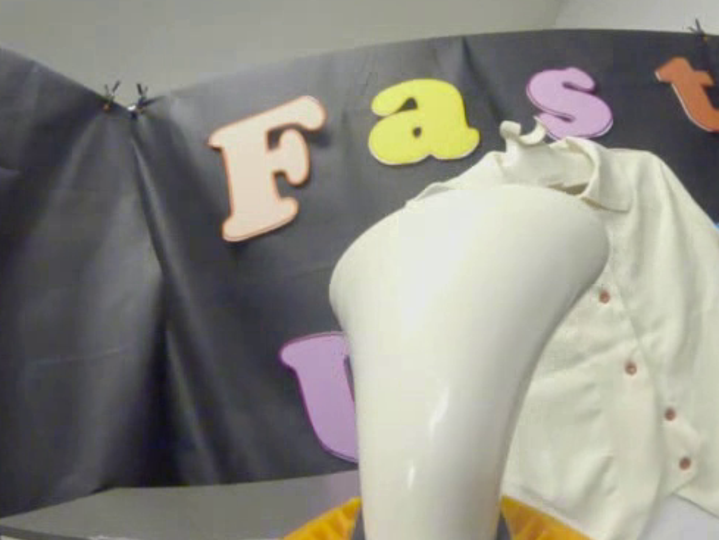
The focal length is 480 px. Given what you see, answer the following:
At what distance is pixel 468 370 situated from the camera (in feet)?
0.351

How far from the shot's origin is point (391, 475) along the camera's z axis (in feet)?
0.339

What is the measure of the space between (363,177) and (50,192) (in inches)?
26.28

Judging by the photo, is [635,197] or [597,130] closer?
[635,197]

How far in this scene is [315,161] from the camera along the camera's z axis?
990mm

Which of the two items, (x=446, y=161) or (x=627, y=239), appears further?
(x=446, y=161)

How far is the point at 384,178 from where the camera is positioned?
953 mm

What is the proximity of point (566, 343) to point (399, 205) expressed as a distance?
1.771 ft

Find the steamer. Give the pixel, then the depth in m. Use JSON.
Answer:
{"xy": [447, 390], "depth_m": 0.106}

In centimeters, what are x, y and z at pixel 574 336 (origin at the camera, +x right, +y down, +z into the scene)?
(22.3, 7.9, 46.4)

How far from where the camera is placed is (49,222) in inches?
32.57

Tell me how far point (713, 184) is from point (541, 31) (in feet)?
2.114

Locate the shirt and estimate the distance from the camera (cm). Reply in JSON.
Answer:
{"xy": [660, 361], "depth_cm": 46.0}

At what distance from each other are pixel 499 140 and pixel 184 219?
2.278ft

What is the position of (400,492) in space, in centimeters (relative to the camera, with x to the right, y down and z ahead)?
(0.8, 5.9, 10.0)

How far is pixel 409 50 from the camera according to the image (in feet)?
3.530

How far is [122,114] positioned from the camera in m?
1.071

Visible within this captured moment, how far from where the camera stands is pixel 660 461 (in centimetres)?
41.2
